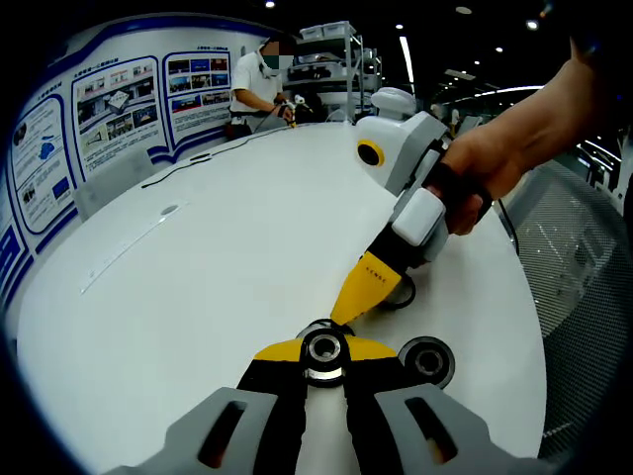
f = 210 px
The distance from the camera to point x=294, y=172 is 439 mm.
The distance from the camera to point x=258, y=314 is 161 mm.
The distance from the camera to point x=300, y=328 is 150 mm.
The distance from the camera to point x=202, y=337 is 139 mm.
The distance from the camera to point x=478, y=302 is 150 mm.
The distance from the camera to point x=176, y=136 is 1579 mm.
